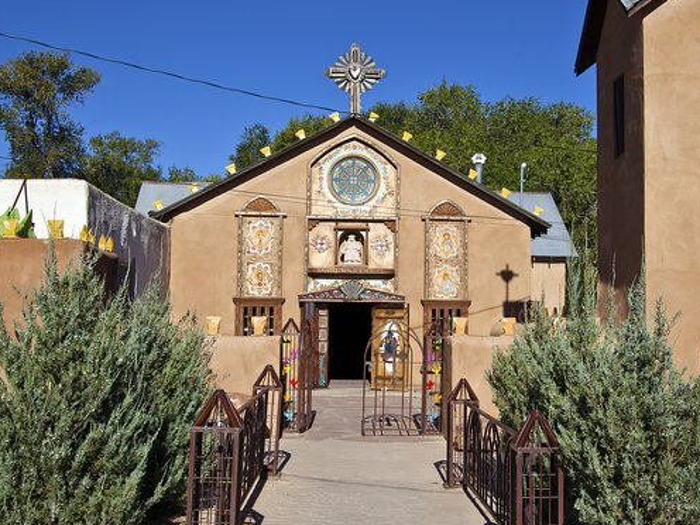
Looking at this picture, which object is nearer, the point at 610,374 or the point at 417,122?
the point at 610,374

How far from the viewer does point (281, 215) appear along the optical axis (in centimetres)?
2434

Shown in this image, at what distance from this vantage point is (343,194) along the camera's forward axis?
24691 mm

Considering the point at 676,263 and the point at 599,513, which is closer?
the point at 599,513

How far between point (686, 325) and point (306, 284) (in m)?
12.5

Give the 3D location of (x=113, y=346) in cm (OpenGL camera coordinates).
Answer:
(-189, -67, -748)

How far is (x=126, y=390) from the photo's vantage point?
7.71 meters

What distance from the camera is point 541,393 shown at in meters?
8.96

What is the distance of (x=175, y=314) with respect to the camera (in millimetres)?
23576

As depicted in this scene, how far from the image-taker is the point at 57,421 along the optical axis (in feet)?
23.7

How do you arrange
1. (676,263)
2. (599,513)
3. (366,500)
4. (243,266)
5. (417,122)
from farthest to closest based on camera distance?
(417,122) > (243,266) > (676,263) > (366,500) > (599,513)

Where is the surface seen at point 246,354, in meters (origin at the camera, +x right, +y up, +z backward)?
(-1.80, -1.61, -16.03)

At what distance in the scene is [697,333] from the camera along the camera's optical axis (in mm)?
13597

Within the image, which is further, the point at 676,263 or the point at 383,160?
the point at 383,160

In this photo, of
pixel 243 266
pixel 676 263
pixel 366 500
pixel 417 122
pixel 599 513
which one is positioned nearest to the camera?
pixel 599 513

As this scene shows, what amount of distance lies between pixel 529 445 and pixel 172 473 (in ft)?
10.9

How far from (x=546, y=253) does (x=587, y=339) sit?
22.0 meters

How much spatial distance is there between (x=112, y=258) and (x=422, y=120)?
4998 cm

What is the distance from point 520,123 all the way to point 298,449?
1945 inches

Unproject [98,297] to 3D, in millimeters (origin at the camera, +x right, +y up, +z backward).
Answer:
(-2072, -284, -7699)

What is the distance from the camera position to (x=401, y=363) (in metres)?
24.4

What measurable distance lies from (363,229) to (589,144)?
34.6m

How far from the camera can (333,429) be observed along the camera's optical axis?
16495 millimetres
